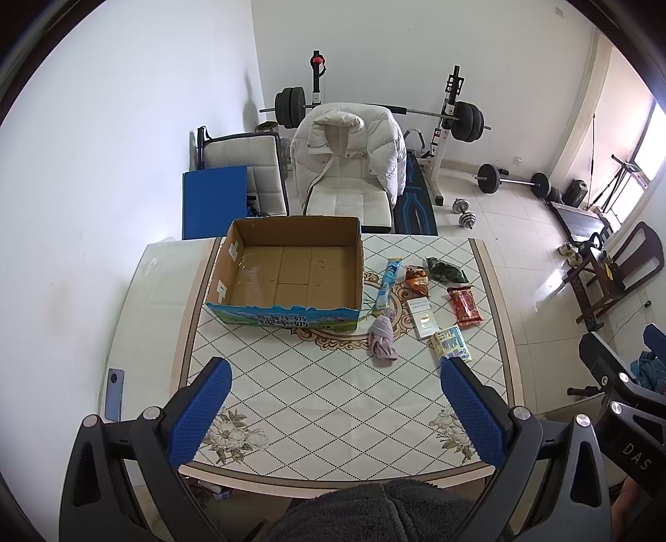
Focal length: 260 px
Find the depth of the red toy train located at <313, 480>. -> Not in frame.
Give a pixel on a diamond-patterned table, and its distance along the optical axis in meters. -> <316, 387>, 0.520 m
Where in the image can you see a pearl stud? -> Not in view.
